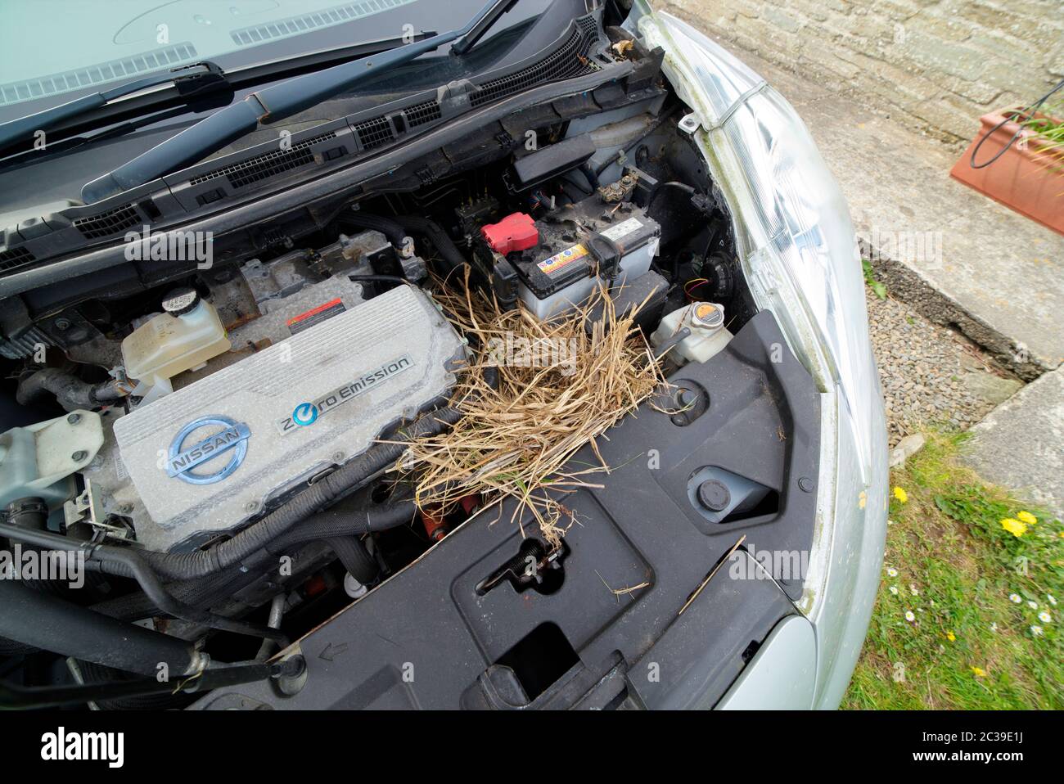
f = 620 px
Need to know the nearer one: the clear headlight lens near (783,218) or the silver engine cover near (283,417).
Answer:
The silver engine cover.
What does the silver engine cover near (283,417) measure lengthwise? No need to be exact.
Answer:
16 in.
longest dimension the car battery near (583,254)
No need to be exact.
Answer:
8 in.
